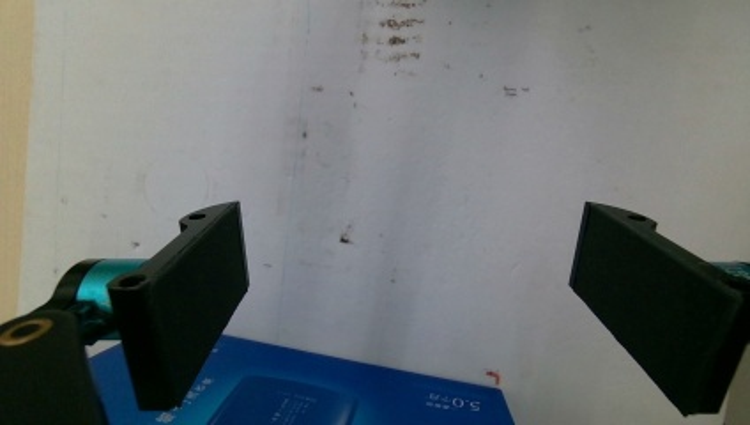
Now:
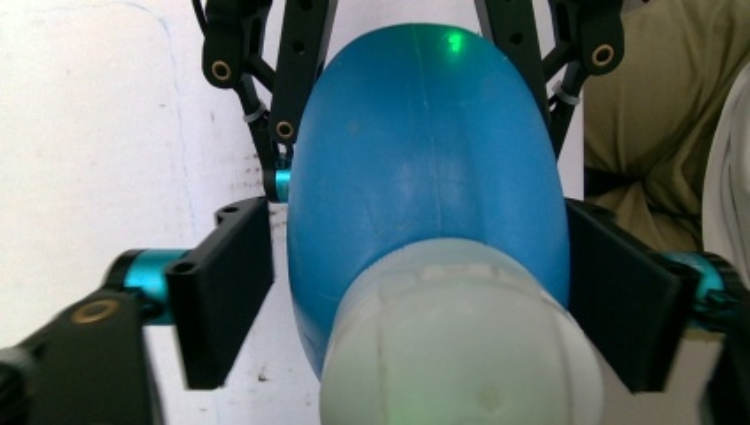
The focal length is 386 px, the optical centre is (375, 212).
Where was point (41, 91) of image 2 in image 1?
out of view
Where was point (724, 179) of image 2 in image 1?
out of view
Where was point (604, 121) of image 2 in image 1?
out of view
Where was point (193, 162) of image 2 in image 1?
out of view
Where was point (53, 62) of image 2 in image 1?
out of view
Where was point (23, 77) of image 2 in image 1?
out of view
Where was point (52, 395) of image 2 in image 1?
on the gripper
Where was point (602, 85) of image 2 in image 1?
out of view
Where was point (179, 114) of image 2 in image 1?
out of view
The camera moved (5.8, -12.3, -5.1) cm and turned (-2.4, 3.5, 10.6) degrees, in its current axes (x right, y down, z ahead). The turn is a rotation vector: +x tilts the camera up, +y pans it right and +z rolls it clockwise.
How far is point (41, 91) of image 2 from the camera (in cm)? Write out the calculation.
Match in image 1: out of view, so can't triangulate
Depth by eye ≈ 28.8 cm
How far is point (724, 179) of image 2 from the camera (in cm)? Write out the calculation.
Match in image 1: out of view, so can't triangulate
Depth by eye ≈ 35.9 cm
